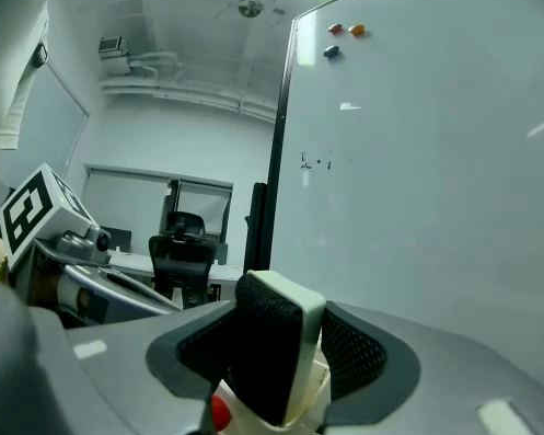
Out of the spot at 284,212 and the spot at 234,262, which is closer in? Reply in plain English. In the comparison between the spot at 284,212 and the spot at 234,262, the closer to the camera is the spot at 284,212.
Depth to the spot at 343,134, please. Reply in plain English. Measured from the camera, the spot at 343,134 is 17.3 centimetres away.
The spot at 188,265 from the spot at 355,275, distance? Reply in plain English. Between the spot at 188,265 and the spot at 355,275, the distance is 131.9 centimetres.
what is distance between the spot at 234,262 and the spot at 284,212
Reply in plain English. The actual distance between the spot at 234,262 and the spot at 284,212 is close to 201.3 centimetres.
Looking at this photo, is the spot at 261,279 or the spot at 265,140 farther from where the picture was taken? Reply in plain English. Between the spot at 261,279 and the spot at 265,140, the more distant from the lens is the spot at 265,140.
